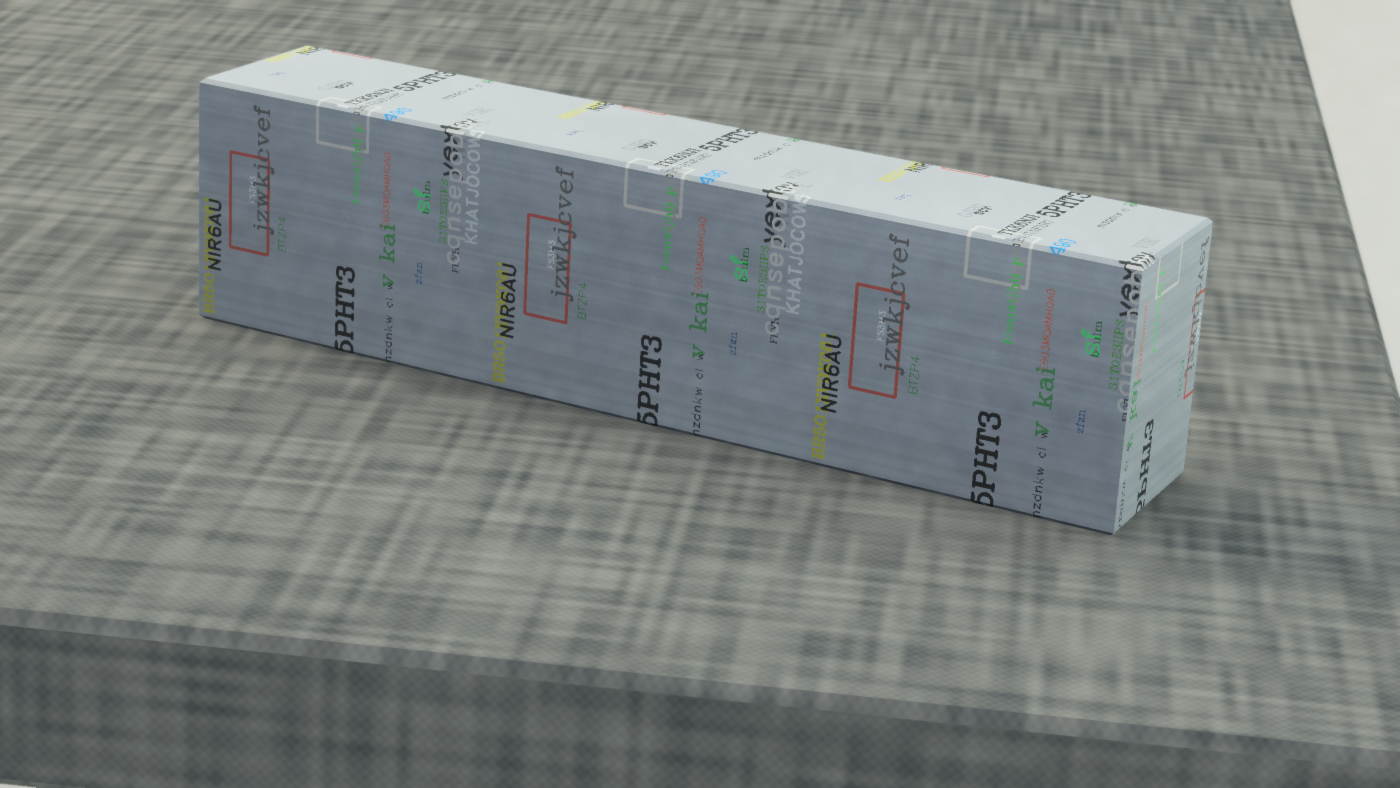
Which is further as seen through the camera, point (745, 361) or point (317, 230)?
point (317, 230)

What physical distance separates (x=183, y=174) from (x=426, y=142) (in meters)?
0.145

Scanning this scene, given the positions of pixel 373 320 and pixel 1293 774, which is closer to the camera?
pixel 1293 774

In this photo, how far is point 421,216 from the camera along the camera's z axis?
1.865 feet

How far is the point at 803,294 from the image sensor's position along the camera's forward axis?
0.535 meters

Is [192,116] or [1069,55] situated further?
[1069,55]

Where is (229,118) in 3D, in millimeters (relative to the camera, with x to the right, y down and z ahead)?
(-89, -52, 583)

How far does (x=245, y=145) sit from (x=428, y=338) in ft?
0.168

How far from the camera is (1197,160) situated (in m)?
0.753

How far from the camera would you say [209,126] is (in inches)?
23.06

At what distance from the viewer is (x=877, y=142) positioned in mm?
752

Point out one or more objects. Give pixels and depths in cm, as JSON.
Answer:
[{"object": "box", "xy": [710, 279], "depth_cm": 54.3}]

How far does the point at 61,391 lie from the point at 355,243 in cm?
6.1

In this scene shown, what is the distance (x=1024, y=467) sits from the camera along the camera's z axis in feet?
1.721

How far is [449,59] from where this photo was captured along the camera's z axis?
806mm

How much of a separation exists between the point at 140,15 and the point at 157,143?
128mm

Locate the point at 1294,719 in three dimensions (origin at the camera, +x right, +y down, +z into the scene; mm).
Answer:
(88, 48, 457)

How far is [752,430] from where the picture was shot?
0.548 meters
